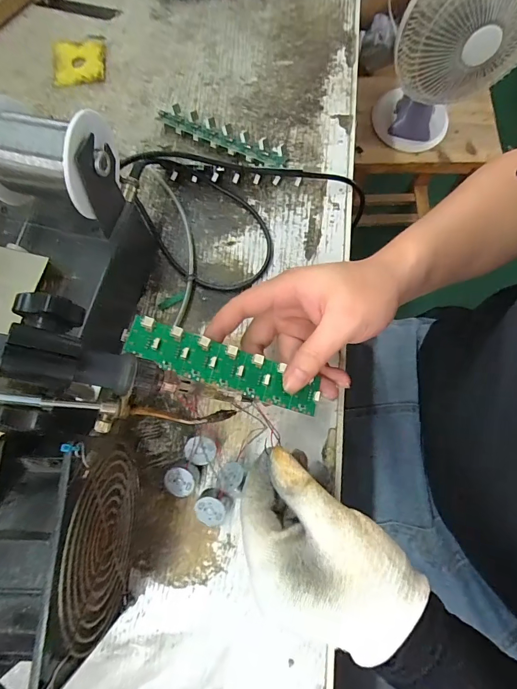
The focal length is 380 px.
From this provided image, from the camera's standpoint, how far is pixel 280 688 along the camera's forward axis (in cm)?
26.1

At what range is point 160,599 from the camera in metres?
0.28

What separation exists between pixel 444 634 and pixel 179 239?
0.35 meters

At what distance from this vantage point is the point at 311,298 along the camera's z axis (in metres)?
0.26

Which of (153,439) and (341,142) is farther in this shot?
(341,142)

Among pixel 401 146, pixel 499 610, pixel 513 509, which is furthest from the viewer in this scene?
pixel 401 146

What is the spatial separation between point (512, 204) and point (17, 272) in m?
0.39

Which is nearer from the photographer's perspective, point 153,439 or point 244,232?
point 153,439

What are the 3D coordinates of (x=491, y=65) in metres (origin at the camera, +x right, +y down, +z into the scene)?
(0.358, -0.429, 0.579)

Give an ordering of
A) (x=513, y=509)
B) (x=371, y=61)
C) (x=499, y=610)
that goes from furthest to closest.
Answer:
(x=371, y=61) > (x=499, y=610) > (x=513, y=509)

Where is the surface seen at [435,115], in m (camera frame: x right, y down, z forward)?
(0.332, -0.431, 0.709)

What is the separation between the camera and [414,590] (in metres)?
0.20

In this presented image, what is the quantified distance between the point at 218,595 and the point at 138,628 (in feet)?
0.20

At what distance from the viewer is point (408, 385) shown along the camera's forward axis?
16.77 inches

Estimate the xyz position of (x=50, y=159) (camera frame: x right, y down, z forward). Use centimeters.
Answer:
(-13.2, -11.7, 23.9)

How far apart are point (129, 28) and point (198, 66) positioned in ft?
0.32

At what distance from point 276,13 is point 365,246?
2.227ft

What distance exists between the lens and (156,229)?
1.189 ft

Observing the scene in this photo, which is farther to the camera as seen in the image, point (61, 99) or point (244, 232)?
point (61, 99)

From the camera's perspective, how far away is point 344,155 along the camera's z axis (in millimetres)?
378

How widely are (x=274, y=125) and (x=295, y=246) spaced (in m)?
0.14

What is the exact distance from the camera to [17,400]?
17.9 cm

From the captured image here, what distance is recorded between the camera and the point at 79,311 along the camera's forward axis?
200 millimetres
